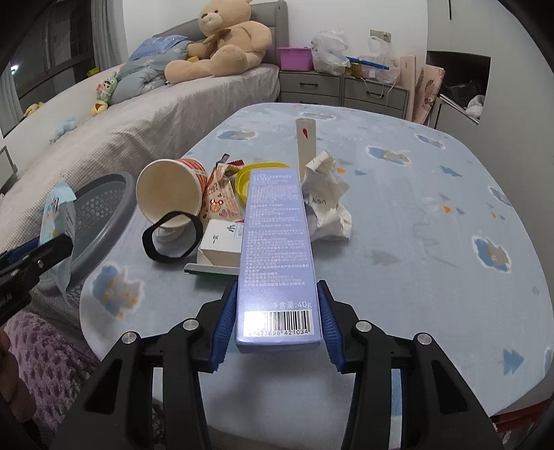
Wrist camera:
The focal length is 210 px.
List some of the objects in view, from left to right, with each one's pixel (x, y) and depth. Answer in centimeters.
- black ring: [149, 248], 18.5 cm
- paper cup: [164, 186], 18.4 cm
- snack wrapper: [219, 201], 22.5 cm
- small white box: [220, 245], 17.5 cm
- yellow round lid: [241, 181], 25.9 cm
- pink plastic bin: [292, 59], 111.6 cm
- crumpled white paper: [327, 218], 17.4 cm

